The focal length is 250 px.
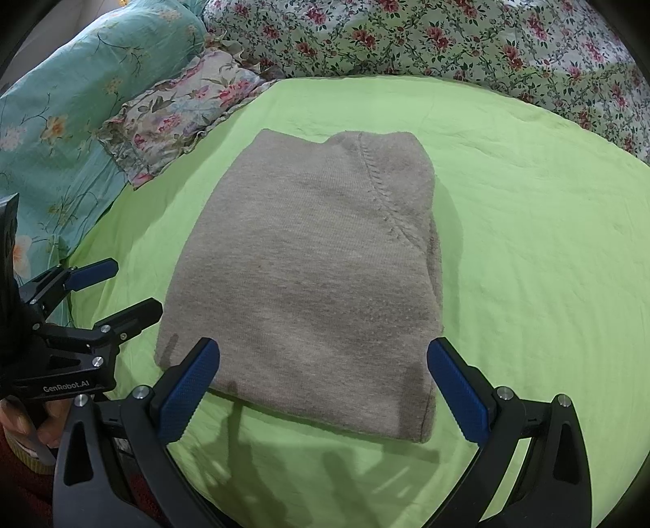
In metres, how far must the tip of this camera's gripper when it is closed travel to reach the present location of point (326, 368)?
0.03

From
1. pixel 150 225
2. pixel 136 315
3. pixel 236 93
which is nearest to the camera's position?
pixel 136 315

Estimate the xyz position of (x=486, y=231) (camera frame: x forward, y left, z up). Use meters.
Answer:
(0.207, -0.162, 0.037)

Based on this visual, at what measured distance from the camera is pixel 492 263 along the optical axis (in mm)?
190

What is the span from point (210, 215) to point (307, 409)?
0.607 ft

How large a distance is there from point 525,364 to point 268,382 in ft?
0.64

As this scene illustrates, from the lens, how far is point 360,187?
198 millimetres

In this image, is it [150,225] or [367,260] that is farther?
[150,225]

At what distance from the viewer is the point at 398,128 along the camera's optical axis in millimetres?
305

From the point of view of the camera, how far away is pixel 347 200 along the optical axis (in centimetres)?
19.4

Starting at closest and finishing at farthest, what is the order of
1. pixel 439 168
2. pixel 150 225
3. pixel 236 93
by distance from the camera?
pixel 439 168 → pixel 150 225 → pixel 236 93

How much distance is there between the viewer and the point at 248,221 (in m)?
0.19

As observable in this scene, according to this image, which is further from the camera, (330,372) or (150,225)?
(150,225)

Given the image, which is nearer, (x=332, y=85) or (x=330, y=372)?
(x=330, y=372)

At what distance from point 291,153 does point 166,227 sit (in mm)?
234

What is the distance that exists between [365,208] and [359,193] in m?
0.02

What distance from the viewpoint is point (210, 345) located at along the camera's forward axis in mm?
103

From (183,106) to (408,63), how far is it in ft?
1.62

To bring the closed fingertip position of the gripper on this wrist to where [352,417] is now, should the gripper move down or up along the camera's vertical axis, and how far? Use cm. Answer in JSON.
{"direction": "down", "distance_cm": 5.2}

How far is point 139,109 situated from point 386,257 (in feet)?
2.09

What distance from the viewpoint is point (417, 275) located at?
0.480 feet

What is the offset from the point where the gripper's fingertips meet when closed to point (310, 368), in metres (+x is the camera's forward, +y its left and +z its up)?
(0.017, 0.009, -0.025)

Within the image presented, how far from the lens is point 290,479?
0.14 m

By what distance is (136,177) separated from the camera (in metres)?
0.46

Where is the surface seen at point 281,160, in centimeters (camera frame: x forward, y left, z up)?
(23.6, 4.2, 11.1)

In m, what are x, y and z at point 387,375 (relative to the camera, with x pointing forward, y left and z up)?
(0.138, -0.039, -0.064)

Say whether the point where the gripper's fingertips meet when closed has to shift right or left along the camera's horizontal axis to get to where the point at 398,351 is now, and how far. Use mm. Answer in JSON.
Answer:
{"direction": "right", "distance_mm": 44}
